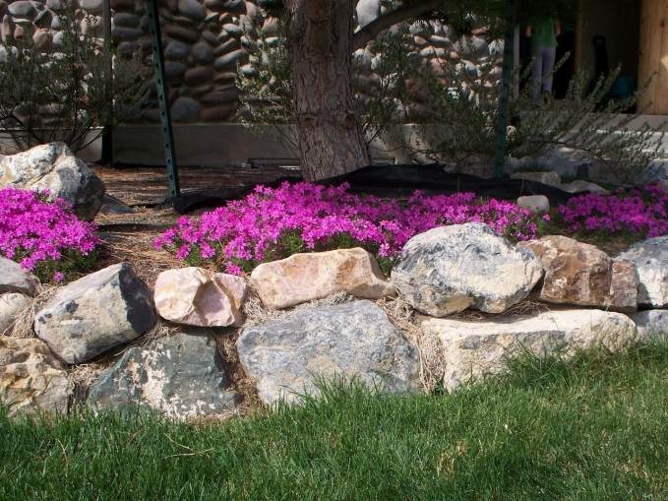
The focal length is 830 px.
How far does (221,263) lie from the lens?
4.01 metres

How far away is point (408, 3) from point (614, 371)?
3312 millimetres

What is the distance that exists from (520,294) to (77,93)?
6.24 meters

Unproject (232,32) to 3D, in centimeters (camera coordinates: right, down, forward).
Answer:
(-116, -249, 949)

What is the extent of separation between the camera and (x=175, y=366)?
3.42 meters

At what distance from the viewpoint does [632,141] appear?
251 inches

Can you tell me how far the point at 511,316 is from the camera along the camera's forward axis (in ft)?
12.5

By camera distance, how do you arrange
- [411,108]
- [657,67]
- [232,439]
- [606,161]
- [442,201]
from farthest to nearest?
[657,67] > [411,108] > [606,161] > [442,201] > [232,439]

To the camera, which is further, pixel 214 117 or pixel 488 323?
pixel 214 117

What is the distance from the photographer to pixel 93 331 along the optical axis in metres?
3.39

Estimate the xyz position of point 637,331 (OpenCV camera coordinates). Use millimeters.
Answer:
(1424, 378, 3906)

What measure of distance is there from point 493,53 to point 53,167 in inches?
181

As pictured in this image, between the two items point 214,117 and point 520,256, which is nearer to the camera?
point 520,256

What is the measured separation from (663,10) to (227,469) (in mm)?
9136

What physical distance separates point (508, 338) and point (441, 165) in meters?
2.35

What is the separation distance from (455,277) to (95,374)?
5.25 ft

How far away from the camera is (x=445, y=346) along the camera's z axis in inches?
143

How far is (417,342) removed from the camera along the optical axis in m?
3.68

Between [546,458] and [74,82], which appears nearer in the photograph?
[546,458]

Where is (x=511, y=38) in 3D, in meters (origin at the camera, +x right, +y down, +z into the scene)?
(1.14, -1.36, 5.34)

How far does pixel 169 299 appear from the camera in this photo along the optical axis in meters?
3.50

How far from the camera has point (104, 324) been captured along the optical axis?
339 cm

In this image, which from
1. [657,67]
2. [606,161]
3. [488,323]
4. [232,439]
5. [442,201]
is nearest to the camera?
[232,439]
